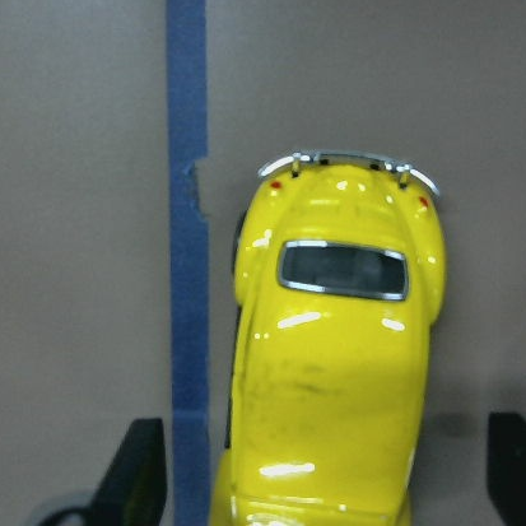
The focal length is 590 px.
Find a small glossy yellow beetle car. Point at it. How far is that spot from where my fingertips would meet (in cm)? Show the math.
Where the fingertips would meet: pixel (322, 433), depth ≈ 16.0 cm
Small glossy yellow beetle car: pixel (340, 261), depth ≈ 12.2 cm
Forward = object depth - fingertip depth = 12.2 - 16.0 = -3.8 cm
Right of the fingertips ≈ 0.1 cm
Down from the fingertips ≈ -4.9 cm
Total distance = sqrt(forward^2 + right^2 + down^2) = sqrt((-3.8)^2 + 0.1^2 + (-4.9)^2) = 6.2 cm
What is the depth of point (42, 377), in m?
0.163
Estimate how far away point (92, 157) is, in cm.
15.5
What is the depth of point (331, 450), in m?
0.123
